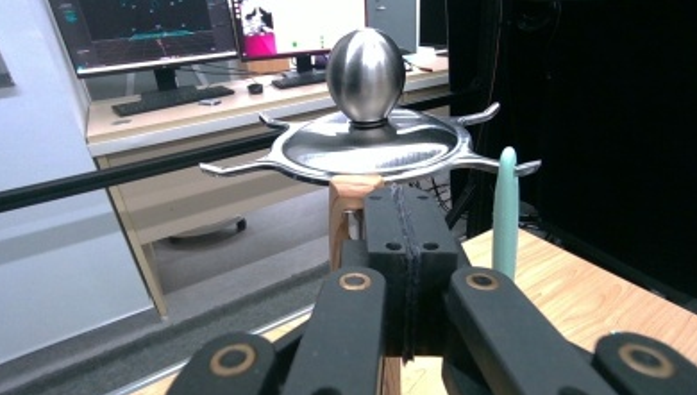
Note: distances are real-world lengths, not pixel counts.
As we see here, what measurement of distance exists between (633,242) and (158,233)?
1.721m

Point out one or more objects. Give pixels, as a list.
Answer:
- wooden handle (351, 204)

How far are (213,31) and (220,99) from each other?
31.5 cm

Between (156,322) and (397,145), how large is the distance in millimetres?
1584

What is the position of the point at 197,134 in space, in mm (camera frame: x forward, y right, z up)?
(1281, -495, 206)

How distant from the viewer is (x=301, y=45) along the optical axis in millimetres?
1746

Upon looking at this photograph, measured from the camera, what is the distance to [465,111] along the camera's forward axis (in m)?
1.504

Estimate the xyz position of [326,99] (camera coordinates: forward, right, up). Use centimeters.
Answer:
(150.3, -8.6, 38.0)

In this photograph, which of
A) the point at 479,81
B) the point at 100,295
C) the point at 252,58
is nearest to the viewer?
the point at 100,295

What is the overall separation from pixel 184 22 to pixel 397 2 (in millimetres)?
3336

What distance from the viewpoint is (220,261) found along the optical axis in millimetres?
1787

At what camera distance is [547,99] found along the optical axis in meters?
1.564

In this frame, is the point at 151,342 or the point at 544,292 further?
the point at 151,342

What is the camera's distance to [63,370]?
129.6cm

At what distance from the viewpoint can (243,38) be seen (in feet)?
5.296

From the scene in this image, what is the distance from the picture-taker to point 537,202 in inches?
69.73

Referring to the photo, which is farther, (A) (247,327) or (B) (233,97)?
(B) (233,97)

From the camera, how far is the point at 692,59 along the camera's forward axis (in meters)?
1.082
